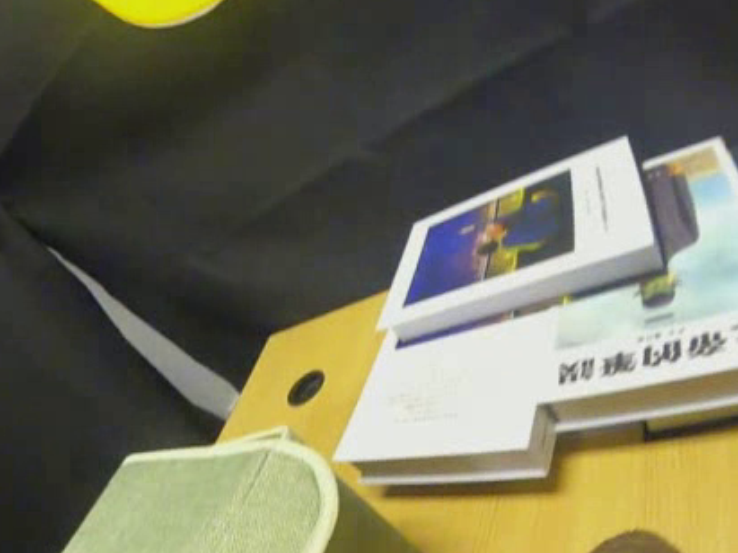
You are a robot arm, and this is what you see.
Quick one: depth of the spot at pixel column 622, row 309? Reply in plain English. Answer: Maybe 35.9cm.
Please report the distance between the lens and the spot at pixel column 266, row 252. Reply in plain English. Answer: Its depth is about 82.9cm.
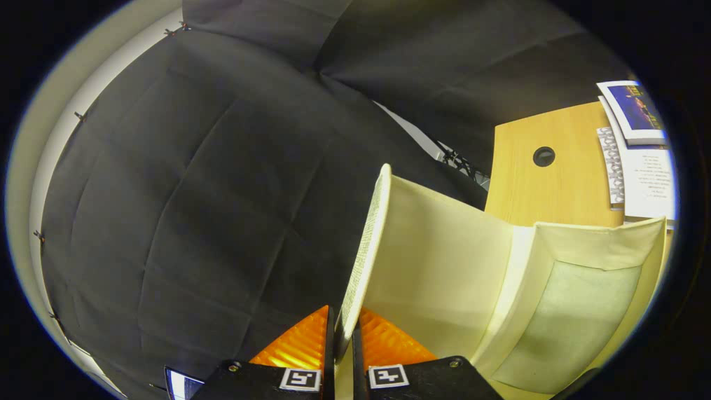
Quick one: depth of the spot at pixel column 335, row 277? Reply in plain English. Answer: Maybe 67.1cm.
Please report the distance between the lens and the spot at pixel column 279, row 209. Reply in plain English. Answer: Its depth is about 62.2cm.
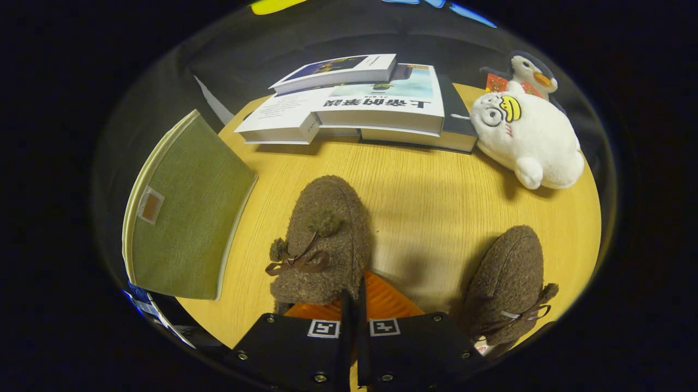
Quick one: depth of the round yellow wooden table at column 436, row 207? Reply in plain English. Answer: Maybe 18.7cm.
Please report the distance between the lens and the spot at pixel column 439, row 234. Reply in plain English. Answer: Its depth is about 17.3cm.
